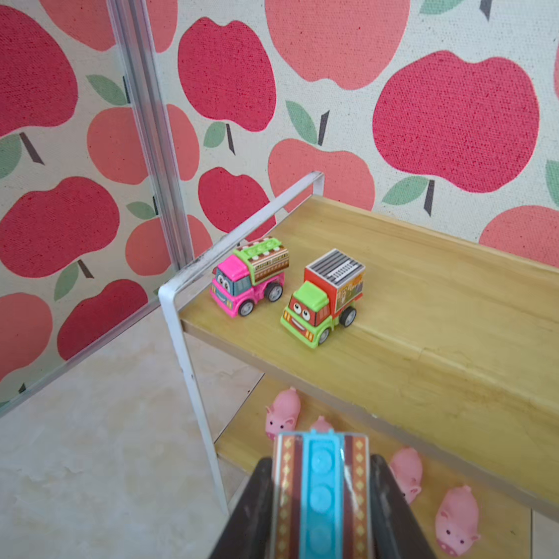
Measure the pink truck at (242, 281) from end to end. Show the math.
Actual size ≈ 5.4 cm
Edge pixels: (213, 296), (288, 258)
Size in pixels = √((288 - 213)² + (296 - 258)²) = 84 px
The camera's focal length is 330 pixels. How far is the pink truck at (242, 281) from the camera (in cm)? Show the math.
Distance from the camera = focal length · actual size / size in pixels = 330 · 5.4 / 84 = 21.2 cm
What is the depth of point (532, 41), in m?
0.33
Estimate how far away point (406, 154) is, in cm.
43.6
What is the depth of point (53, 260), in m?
0.55
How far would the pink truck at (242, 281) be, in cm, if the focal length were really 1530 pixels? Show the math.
Distance from the camera = focal length · actual size / size in pixels = 1530 · 5.4 / 84 = 98.4 cm
